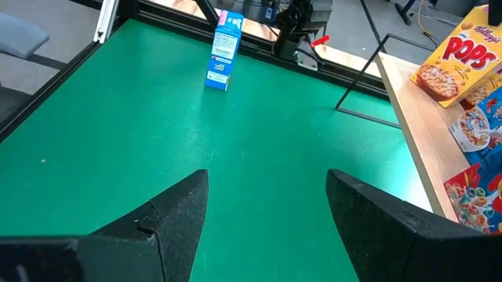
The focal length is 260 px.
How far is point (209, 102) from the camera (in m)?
0.469
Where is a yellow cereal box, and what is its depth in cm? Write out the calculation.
Position in the image: (463, 63)
Edges: (445, 39), (488, 78)
Size in pixels = √((488 − 445)² + (78 − 39)²) = 58 px
Physical size ≈ 8.5 cm
Depth = focal length × physical size ÷ size in pixels = 260 × 8.5 ÷ 58 = 38.1 cm
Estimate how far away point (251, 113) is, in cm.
48.0
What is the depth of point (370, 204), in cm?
7.5
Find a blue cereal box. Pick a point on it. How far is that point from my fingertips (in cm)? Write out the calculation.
Where the fingertips would meet: pixel (273, 183), depth ≈ 10.9 cm
Blue cereal box: pixel (230, 23), depth ≈ 41.8 cm
Ahead = object depth − fingertip depth = 41.8 − 10.9 = 30.9 cm
Right of the fingertips ≈ -3.9 cm
Down from the fingertips ≈ -21.0 cm
Total distance = √(ahead² + right² + down²) = √(30.9² + (-3.9)² + (-21.0)²) = 37.6 cm
